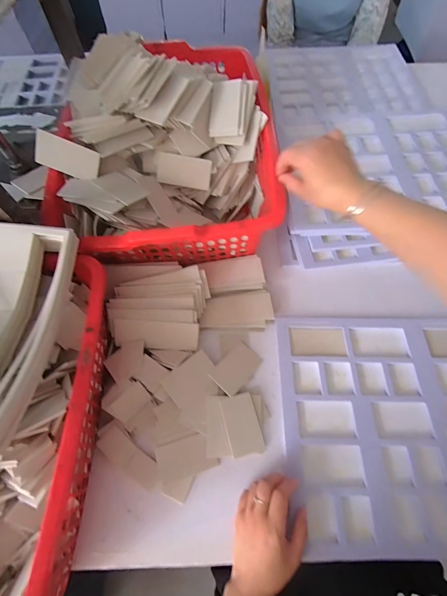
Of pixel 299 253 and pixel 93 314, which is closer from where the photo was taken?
pixel 93 314

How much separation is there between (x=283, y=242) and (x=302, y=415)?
349mm

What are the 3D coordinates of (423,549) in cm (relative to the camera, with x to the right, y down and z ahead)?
(27.0, 34.1, 38.9)

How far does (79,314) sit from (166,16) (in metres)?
1.995

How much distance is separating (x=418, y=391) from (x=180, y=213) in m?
0.528

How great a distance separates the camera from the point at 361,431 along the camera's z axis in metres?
0.457

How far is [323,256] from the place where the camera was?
1.934 feet

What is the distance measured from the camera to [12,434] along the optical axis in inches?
11.99

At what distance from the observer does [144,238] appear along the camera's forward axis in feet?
1.382

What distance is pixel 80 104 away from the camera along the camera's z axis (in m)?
0.521

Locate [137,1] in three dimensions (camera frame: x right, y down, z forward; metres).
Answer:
(-0.468, -1.609, 1.560)

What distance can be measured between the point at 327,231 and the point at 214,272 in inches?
9.81

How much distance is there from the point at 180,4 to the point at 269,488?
223.0 cm

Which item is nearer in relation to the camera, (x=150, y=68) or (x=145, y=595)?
(x=150, y=68)

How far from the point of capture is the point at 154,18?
1.618 meters

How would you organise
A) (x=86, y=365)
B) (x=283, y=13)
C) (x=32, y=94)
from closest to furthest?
(x=86, y=365) → (x=32, y=94) → (x=283, y=13)

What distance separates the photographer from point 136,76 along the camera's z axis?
17.78 inches

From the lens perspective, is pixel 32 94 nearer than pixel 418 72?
Yes

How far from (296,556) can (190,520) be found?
15.0 cm

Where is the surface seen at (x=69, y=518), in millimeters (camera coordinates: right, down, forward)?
(-190, 274, 356)

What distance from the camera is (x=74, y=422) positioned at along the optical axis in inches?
12.97

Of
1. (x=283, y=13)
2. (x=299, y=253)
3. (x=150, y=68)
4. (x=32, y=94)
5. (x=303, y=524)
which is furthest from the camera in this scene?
(x=283, y=13)

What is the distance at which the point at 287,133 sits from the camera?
682 mm
